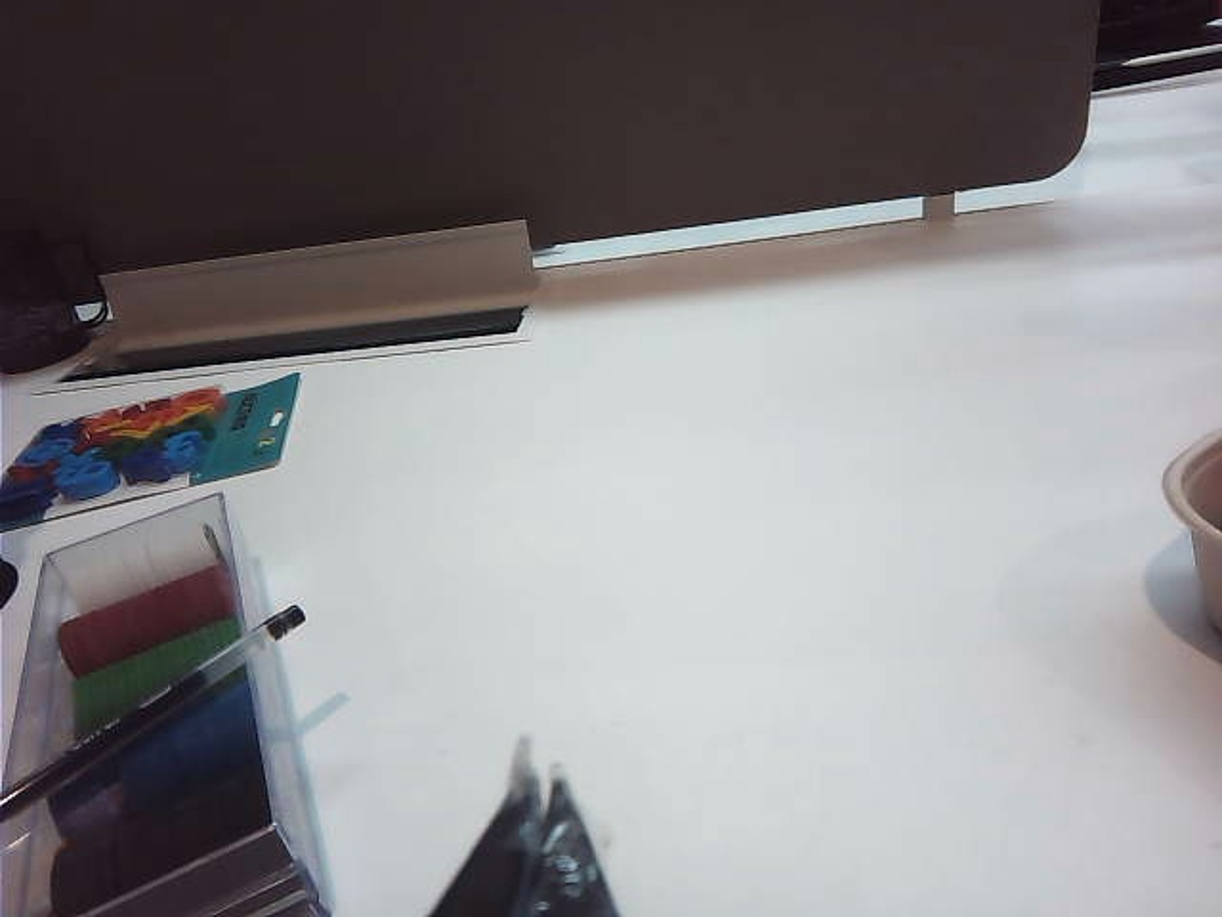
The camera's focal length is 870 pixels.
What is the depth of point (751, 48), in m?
0.62
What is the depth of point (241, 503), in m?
0.47
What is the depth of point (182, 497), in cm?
48.5
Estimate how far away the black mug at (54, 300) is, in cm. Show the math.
Real span ≈ 9.9 cm
Edges: (54, 245), (54, 362)
Span in pixels = 362 − 245 = 117 px
Depth = focal length × real span ÷ span in pixels = 870 × 9.9 ÷ 117 = 73.6 cm
